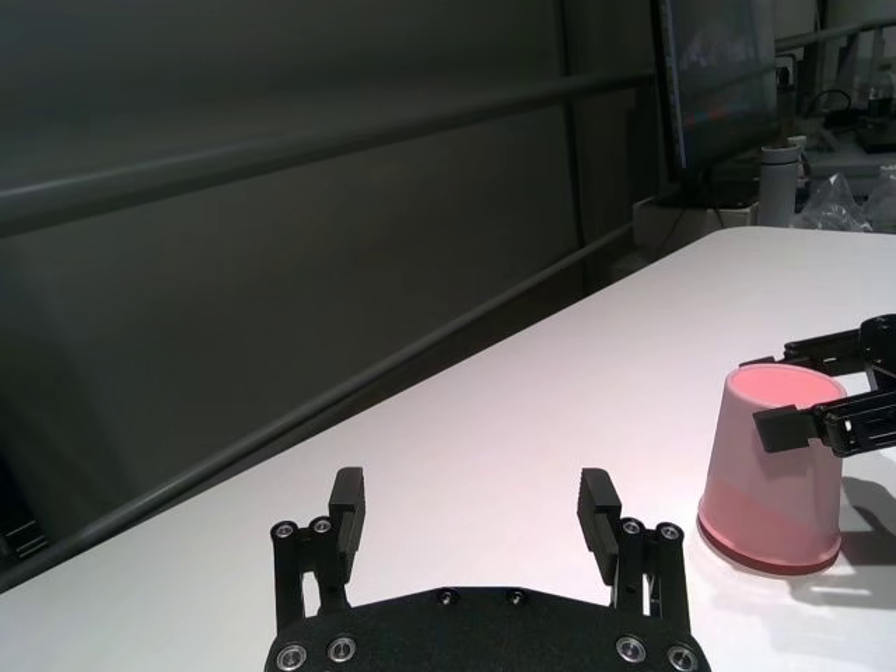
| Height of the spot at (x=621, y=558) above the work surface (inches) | 5.1 |
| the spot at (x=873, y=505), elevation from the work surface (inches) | 0.0 |
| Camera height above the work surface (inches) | 9.5 |
